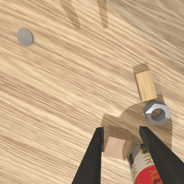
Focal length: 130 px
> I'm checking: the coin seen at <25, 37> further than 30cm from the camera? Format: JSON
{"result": false}
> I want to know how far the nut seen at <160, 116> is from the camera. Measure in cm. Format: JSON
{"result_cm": 19.3}
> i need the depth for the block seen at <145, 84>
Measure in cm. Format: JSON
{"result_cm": 17.8}
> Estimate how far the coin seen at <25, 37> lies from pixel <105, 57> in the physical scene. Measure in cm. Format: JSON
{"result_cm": 11.6}
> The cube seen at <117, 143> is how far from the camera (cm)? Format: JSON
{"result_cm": 18.3}
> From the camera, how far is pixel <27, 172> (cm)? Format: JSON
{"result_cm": 25.4}
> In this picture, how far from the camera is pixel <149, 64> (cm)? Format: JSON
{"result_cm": 18.3}
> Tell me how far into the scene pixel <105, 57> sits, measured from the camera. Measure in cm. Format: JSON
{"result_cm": 18.8}
